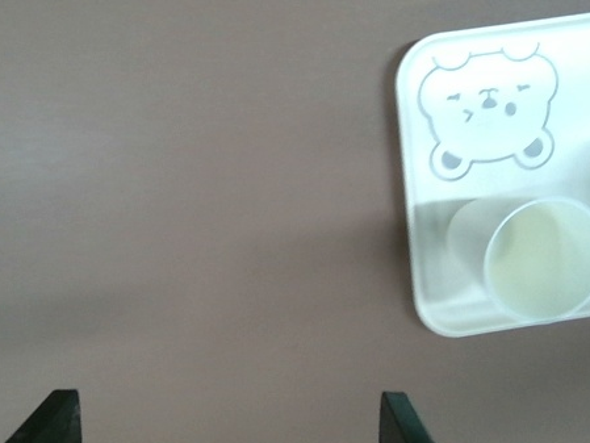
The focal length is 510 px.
With sorted(objs, key=lambda o: -o.x), would the white cup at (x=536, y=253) appear after or before a detection at the image's centre column?
Answer: before
If this photo were printed and then turned round through a full circle, which side would the white cup be on, left or right?
Answer: right
